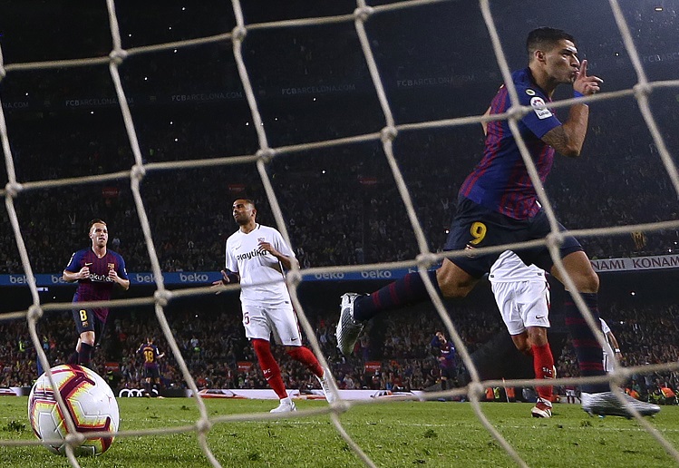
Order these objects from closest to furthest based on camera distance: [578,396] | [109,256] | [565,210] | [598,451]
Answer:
[598,451] < [109,256] < [578,396] < [565,210]

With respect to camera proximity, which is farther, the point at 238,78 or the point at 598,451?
the point at 238,78

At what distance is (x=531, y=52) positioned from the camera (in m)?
3.58

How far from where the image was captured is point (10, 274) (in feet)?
57.5

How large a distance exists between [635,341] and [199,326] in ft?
35.0

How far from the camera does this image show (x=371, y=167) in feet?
66.7

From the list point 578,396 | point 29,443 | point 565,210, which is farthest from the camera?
point 565,210

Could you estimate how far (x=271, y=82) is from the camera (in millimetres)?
20489

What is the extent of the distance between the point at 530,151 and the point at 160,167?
1.95 metres

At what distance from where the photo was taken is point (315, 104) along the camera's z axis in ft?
70.4

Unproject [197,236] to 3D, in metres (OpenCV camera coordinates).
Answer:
(-3.89, 0.06, 19.25)

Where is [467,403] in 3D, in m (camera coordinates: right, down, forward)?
(1.73, 2.29, 9.55)

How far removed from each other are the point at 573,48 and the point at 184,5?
698 inches

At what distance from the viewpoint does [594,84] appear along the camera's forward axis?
2916 millimetres

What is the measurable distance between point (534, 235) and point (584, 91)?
905 mm

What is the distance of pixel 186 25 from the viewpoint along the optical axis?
20038 millimetres

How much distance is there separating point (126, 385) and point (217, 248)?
484cm

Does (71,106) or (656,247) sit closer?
(656,247)

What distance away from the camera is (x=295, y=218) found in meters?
19.6

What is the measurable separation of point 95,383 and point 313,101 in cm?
1847

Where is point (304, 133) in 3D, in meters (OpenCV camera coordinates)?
(-1.08, -3.06, 21.55)

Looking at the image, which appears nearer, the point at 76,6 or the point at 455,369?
the point at 455,369

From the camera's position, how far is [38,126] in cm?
2130
